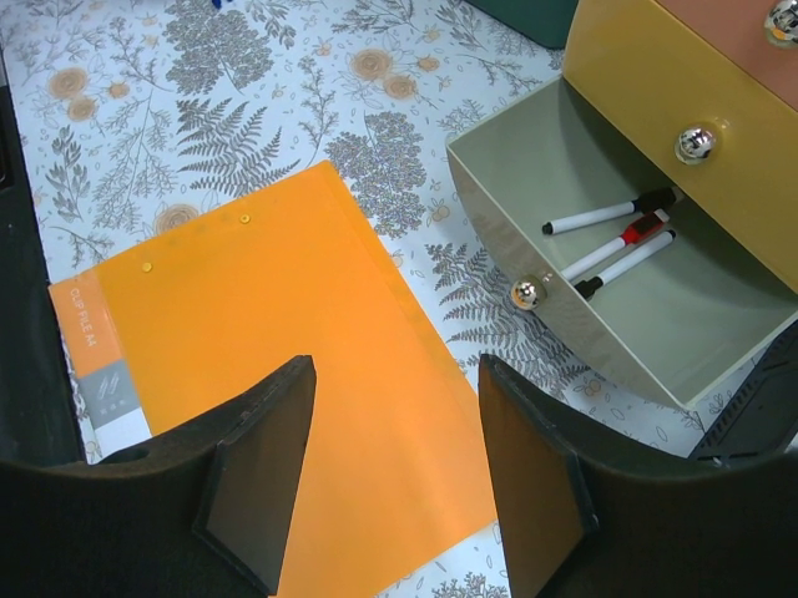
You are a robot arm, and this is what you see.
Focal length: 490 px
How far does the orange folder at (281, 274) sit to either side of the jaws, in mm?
93 millimeters to the left, approximately.

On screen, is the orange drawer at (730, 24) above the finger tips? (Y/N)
Y.

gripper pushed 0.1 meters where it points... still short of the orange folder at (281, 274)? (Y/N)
Y

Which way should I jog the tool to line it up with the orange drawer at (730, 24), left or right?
Confirmed: right.

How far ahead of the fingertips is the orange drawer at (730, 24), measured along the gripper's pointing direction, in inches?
Still 6.5 inches.

